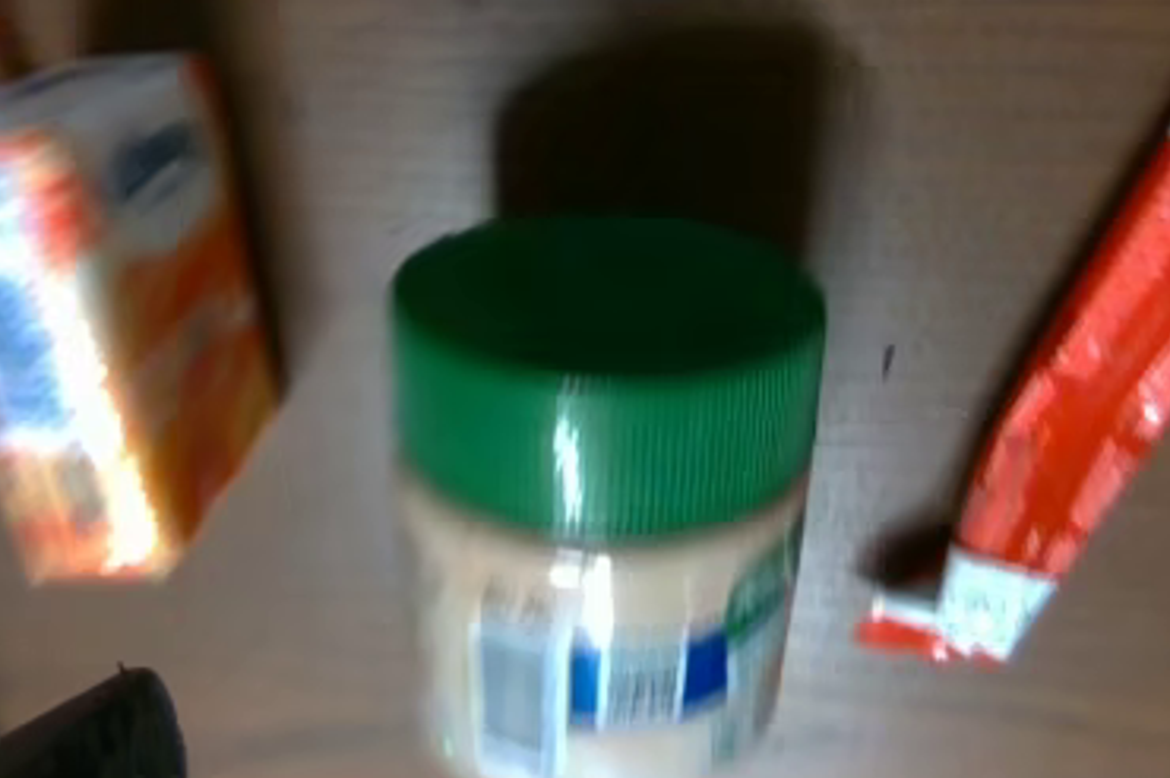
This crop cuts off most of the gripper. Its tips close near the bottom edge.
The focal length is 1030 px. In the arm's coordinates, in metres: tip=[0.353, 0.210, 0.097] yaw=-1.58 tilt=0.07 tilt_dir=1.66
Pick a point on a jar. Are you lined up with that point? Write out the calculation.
Jar: pixel (608, 336)
Spot straight below the gripper: (700, 494)
Offset right in the picture ≈ -0.013 m
Offset up in the picture ≈ 0.018 m
Picture right, in the arm's axes = (cos(yaw), sin(yaw)) = (cos(-1.58), sin(-1.58)) = (-0.009, -1.000)
Picture up, in the arm's axes = (-sin(yaw), cos(yaw)) = (1.000, -0.009)
Move = offset right × picture right + offset up × picture up = -0.013 × (-0.009, -1.000) + 0.018 × (1.000, -0.009) = (0.018, 0.013) m
New position = tip + move = (0.353, 0.210) + (0.018, 0.013) = (0.371, 0.223) m
Length of the move = √(0.018² + 0.013²) = 0.022 m
Lined up (within 0.02 m)? 0.022 ≥ 0.02, so no
